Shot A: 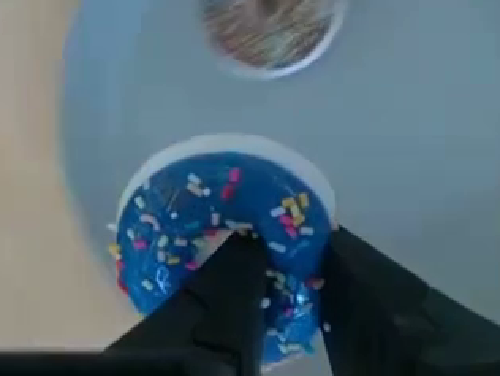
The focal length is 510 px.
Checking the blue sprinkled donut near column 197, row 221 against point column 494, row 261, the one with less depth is the blue sprinkled donut near column 197, row 221.
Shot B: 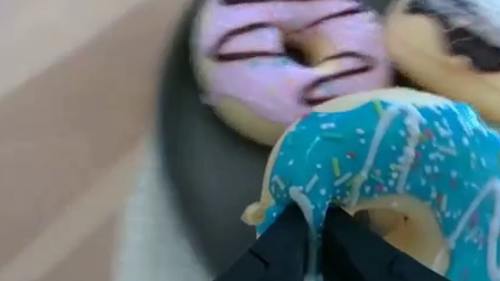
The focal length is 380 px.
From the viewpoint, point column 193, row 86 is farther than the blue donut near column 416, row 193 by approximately 0.049 m.
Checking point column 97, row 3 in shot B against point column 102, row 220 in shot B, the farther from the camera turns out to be point column 97, row 3 in shot B.
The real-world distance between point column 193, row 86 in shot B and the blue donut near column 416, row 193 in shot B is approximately 0.091 m.
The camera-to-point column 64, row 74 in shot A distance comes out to 0.185 m.
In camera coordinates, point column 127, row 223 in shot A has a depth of 0.096 m.
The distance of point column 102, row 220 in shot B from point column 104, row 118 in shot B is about 0.041 m.
